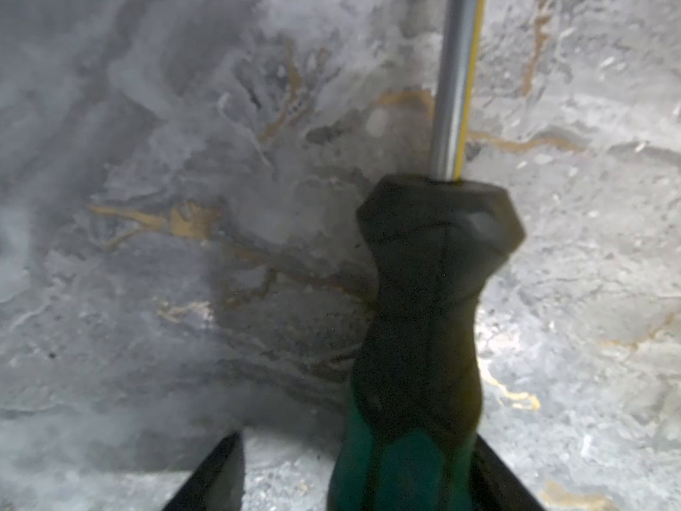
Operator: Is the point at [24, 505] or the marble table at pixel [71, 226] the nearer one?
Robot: the marble table at pixel [71, 226]
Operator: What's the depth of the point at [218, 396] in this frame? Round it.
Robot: 9 centimetres
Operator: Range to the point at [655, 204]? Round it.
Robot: 8 centimetres
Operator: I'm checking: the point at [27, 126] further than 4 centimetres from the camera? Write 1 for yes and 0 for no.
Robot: 1
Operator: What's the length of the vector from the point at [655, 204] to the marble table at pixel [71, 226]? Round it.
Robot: 13 centimetres
